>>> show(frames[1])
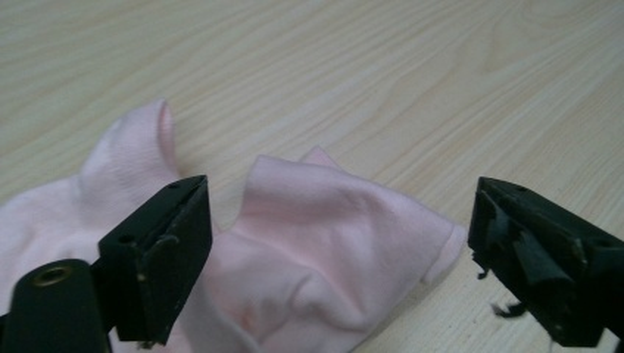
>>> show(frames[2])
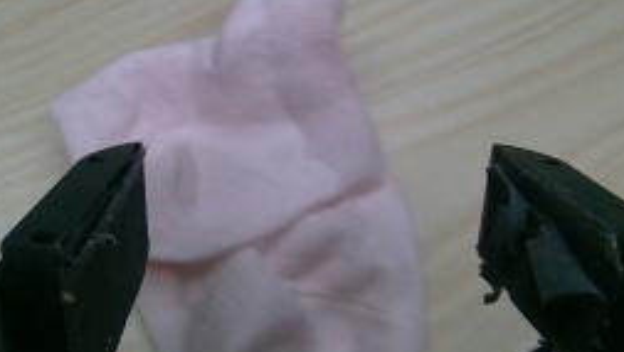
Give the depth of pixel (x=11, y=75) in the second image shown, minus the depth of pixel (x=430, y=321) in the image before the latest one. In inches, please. 0.8 inches.
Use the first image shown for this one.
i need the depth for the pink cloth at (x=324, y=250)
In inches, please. 5.2 inches.
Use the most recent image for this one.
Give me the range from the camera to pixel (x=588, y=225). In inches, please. 3.0 inches.
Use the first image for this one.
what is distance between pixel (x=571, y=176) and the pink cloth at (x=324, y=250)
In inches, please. 5.8 inches.
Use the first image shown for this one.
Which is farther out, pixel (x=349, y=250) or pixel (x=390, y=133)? Pixel (x=390, y=133).
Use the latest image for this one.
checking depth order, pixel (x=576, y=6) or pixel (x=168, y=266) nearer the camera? Pixel (x=168, y=266).
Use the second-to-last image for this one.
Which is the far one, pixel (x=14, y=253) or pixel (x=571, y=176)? Pixel (x=571, y=176).
